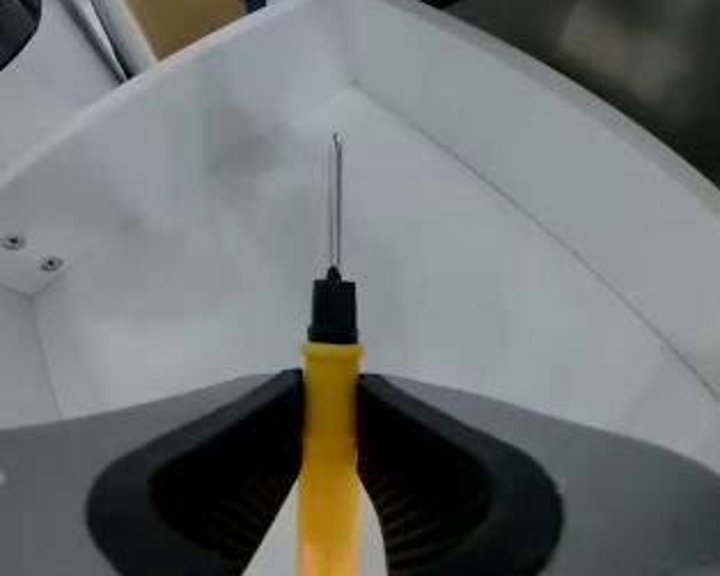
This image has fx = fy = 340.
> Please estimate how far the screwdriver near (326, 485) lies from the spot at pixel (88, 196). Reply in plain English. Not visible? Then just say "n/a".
Approximately 7.5 in.
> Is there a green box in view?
Nope
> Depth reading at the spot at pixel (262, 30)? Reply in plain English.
The camera is 5.9 in from the spot at pixel (262, 30).
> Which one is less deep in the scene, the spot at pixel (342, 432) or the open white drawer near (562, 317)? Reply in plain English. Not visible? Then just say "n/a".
Looks like the spot at pixel (342, 432).
